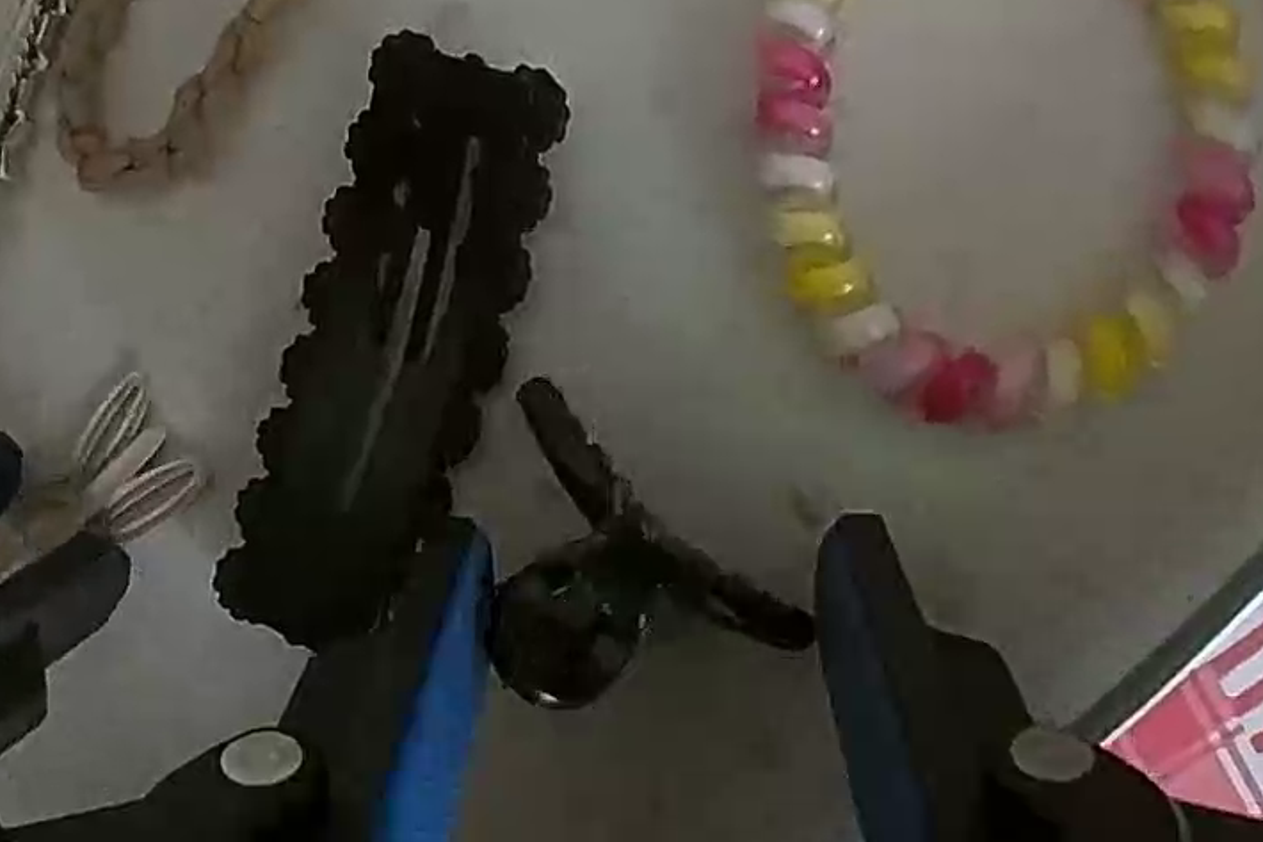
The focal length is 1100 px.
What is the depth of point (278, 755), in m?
0.078
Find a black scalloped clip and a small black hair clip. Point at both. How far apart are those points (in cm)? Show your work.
Black scalloped clip: at (415, 287), depth ≈ 13.6 cm
Small black hair clip: at (573, 616), depth ≈ 12.0 cm
Gap across the image ≈ 4.3 cm
Depth gap = 13.6 − 12.0 = 1.6 cm
Straight-line distance = √(gap across the image² + depth gap²) = √(4.3² + 1.6²) = 4.6 cm
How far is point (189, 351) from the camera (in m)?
0.150
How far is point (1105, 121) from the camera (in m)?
0.125
